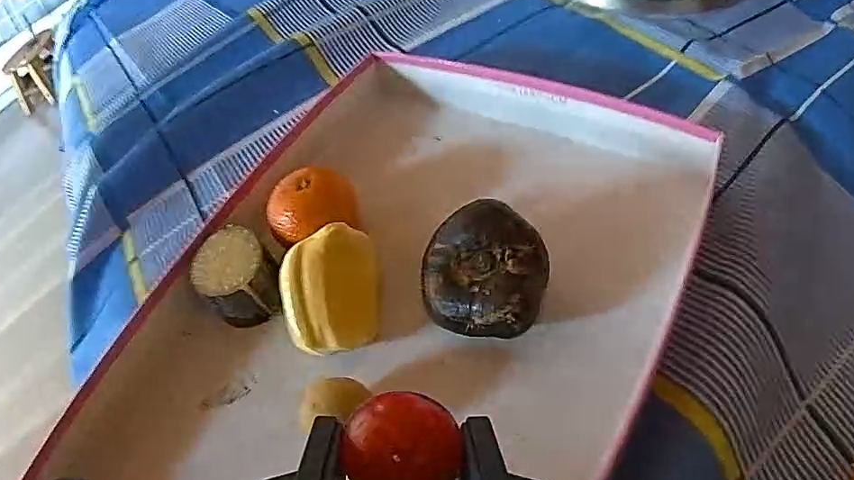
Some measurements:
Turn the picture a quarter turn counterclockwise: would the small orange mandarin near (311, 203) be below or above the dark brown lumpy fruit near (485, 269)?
below
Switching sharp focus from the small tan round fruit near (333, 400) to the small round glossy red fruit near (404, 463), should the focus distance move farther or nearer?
nearer
